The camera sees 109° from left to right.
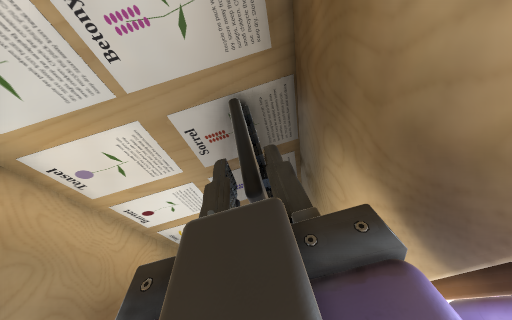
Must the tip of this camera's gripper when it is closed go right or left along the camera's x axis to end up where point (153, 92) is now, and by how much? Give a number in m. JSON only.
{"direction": "left", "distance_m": 0.098}

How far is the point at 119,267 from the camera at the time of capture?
0.322 meters

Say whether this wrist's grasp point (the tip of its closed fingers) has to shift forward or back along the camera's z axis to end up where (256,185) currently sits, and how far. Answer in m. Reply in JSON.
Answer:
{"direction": "back", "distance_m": 0.030}

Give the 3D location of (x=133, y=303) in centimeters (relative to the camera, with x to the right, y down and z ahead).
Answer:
(-4.1, 4.8, 6.3)

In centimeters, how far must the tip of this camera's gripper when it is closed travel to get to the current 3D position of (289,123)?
12.1

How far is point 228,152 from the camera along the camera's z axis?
27.0cm

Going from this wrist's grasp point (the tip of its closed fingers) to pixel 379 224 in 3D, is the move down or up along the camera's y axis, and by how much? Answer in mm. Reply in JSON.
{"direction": "down", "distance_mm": 17}

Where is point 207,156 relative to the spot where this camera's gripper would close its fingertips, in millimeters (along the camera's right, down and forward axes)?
(-64, -10, 110)

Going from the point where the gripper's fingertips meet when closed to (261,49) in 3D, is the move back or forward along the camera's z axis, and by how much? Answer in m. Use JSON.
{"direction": "forward", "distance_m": 0.019}

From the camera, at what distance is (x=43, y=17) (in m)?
0.133

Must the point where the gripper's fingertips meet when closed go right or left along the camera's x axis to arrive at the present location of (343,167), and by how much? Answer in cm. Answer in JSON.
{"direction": "right", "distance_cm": 7.8}

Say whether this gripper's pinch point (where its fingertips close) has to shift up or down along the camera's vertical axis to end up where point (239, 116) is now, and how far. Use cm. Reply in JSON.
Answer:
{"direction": "up", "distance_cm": 4.7}

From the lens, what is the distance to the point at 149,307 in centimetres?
6.0

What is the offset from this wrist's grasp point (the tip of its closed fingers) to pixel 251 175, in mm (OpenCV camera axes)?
(3, 6, -24)

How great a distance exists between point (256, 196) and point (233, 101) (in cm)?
11.7

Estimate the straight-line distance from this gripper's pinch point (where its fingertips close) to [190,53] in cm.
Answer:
11.5

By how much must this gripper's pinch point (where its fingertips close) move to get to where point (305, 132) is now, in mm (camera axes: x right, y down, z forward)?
(69, -40, 78)

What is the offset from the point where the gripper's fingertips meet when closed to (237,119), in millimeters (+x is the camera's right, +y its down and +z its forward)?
(-12, -44, 20)
